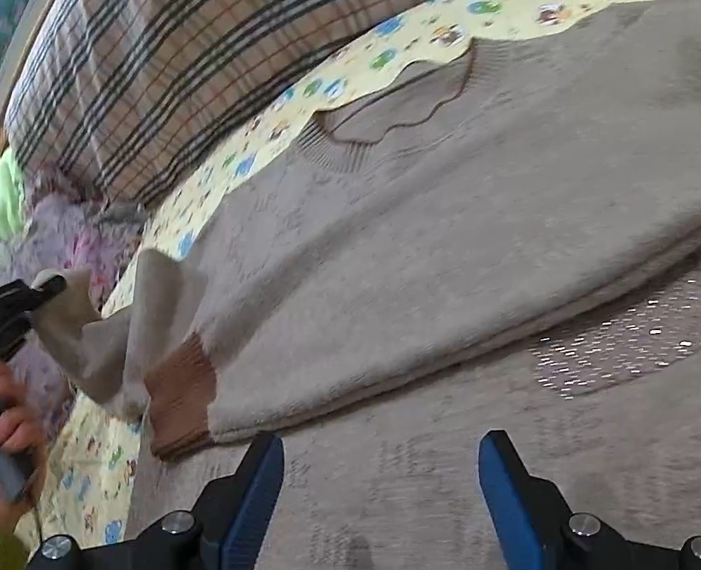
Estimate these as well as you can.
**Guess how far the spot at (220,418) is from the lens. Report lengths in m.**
0.235 m

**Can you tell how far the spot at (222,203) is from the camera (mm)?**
396 mm

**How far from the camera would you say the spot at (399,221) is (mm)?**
238 mm

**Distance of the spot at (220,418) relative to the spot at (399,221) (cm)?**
15.1 cm

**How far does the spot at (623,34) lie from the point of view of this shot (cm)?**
18.9 cm

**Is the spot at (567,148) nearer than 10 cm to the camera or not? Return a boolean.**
false

